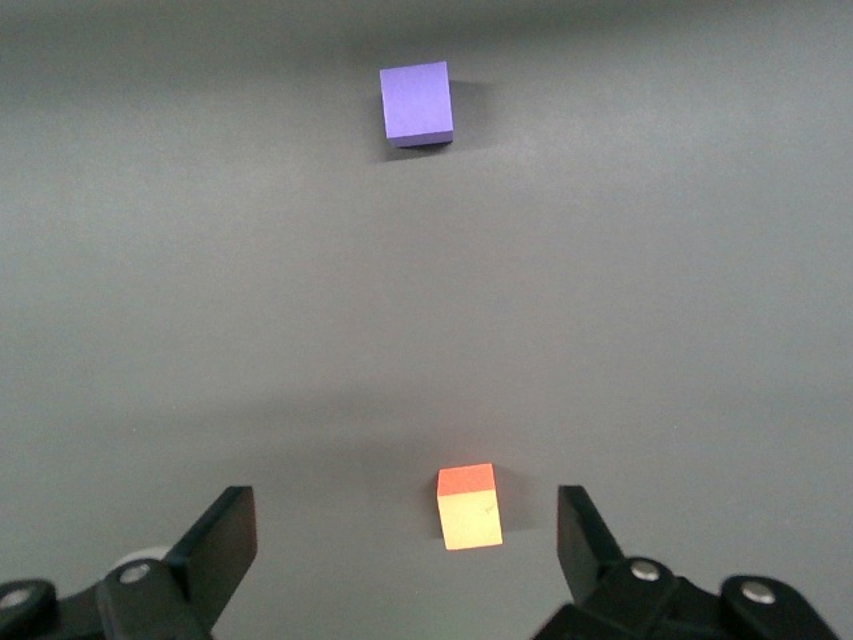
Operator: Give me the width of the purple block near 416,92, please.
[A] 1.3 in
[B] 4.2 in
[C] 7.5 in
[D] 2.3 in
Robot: D
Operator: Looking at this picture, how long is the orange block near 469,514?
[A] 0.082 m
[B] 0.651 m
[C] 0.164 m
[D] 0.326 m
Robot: A
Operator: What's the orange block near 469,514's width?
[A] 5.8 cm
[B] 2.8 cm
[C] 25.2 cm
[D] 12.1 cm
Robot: A
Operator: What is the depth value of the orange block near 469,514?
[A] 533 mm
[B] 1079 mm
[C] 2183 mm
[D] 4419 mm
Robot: A
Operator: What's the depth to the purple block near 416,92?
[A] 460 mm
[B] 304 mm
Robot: A
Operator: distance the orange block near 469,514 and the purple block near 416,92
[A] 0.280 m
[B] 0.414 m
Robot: B
